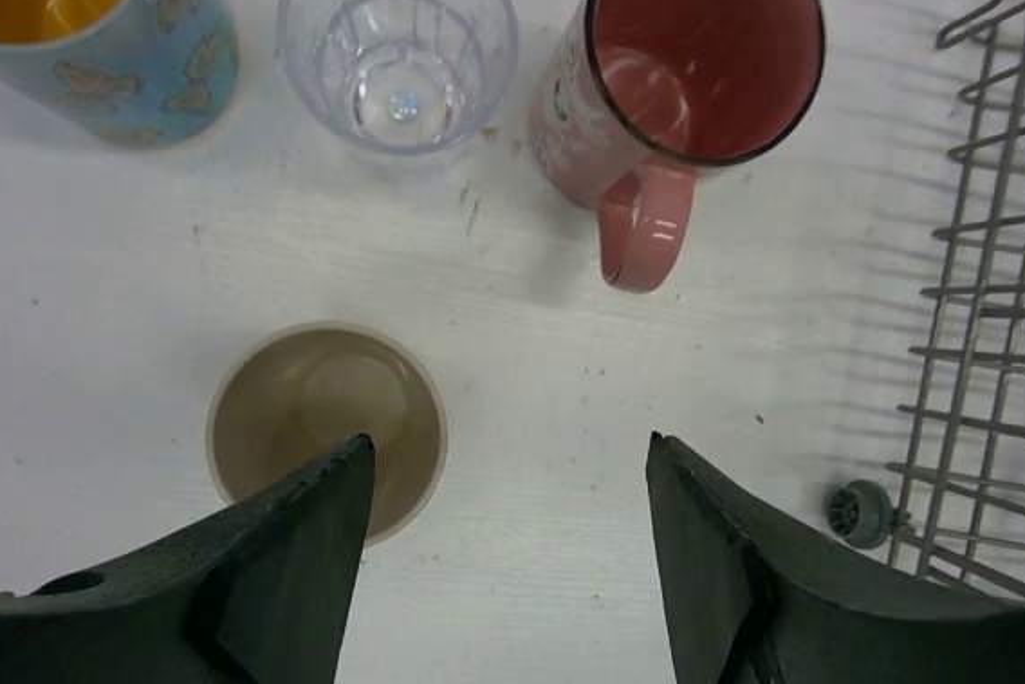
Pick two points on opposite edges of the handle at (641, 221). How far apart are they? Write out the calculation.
Physical span ≈ 4.6 cm
Edge pixels: (626, 290), (655, 161)
Apparent span = √((655 - 626)² + (290 - 161)²) = 132 px
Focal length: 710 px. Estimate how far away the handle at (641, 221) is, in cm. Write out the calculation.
Depth = focal length × physical span / apparent span = 710 × 4.6 / 132 = 24.7 cm
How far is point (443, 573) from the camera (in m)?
0.347
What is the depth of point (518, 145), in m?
0.341
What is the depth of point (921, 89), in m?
0.375
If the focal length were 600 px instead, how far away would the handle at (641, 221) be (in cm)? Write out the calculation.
Depth = focal length × physical span / apparent span = 600 × 4.6 / 132 = 20.9 cm
